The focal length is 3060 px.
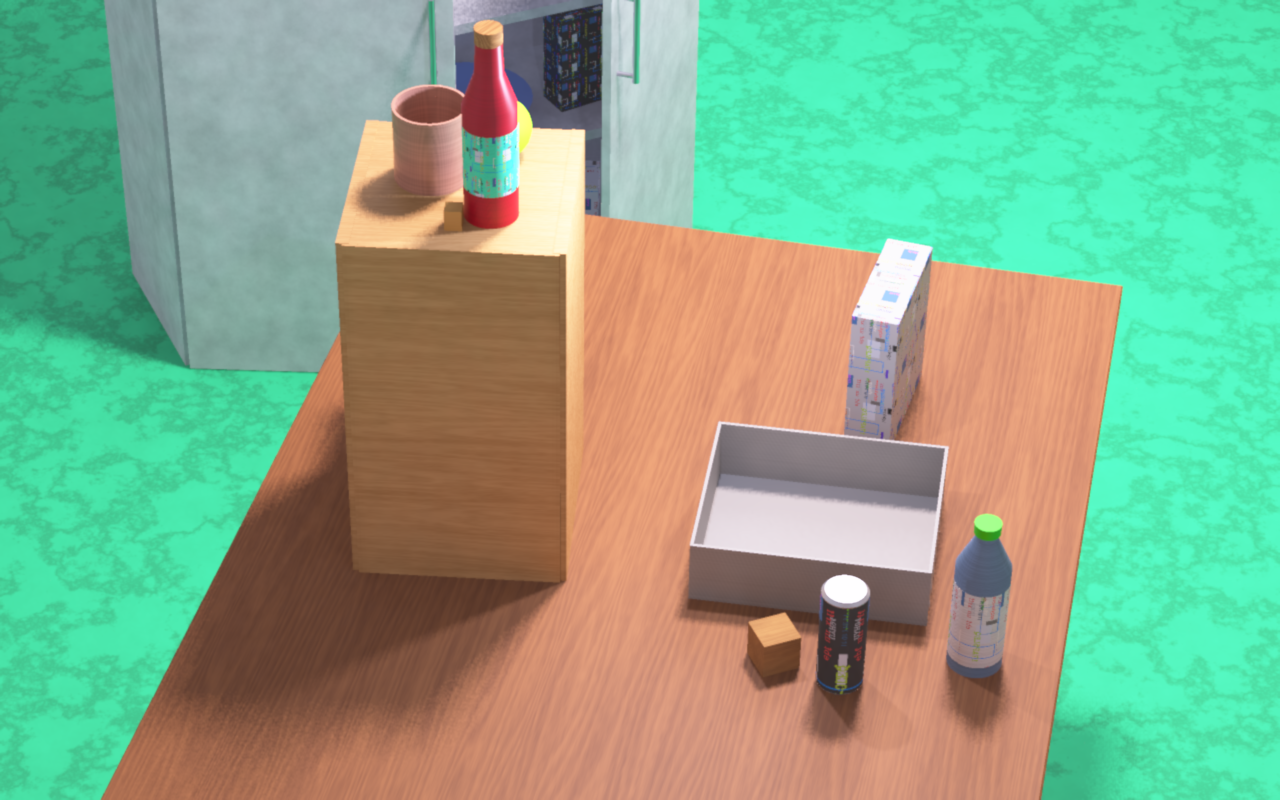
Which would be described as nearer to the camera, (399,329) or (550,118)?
(399,329)

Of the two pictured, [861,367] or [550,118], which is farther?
[550,118]

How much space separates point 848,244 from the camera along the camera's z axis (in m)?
5.31

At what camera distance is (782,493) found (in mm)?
3647

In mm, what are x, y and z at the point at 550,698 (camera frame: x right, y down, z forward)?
(-98, 328, 3358)

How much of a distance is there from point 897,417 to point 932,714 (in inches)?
19.63

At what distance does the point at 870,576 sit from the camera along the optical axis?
11.264 ft

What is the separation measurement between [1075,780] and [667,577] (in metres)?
0.98

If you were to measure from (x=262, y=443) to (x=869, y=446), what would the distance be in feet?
4.92

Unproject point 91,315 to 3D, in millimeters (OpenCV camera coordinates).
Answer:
(-917, -141, 5110)

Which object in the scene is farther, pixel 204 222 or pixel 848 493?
pixel 204 222

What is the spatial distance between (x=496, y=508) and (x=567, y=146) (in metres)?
0.42

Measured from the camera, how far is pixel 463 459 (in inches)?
134.45

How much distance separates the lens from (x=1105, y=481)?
15.720 feet

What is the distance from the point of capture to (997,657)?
3388mm

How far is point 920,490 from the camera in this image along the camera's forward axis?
11.948ft

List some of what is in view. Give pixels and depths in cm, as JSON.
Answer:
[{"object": "bottle", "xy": [490, 136], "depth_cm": 321.0}, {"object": "block", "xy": [453, 216], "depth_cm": 326.5}]

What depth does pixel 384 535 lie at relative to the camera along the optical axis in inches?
137.36
